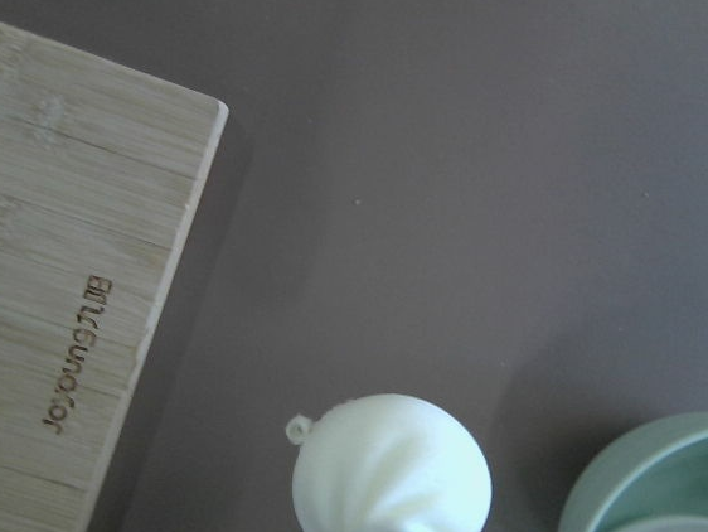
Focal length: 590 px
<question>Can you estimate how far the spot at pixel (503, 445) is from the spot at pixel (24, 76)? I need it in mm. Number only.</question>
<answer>260</answer>
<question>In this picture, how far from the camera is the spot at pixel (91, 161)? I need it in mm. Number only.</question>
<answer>233</answer>
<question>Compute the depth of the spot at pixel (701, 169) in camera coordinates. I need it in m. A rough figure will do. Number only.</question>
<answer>0.27</answer>
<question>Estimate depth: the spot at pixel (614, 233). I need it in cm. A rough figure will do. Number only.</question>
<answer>27</answer>
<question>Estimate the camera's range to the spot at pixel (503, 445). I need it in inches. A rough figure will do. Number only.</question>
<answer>11</answer>
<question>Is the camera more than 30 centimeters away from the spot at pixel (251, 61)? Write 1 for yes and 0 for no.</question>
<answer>0</answer>
